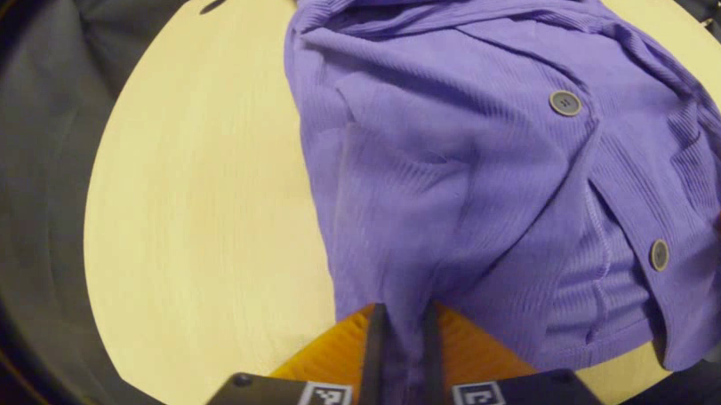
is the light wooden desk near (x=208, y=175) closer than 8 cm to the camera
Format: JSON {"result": false}
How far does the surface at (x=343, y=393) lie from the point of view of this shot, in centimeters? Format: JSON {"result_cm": 6.6}
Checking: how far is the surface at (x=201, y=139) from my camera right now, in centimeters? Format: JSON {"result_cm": 21.8}
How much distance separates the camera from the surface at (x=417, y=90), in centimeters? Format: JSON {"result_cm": 15.8}
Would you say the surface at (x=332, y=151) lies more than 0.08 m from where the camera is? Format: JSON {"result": true}
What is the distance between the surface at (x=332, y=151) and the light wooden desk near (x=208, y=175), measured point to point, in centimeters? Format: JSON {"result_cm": 11.2}
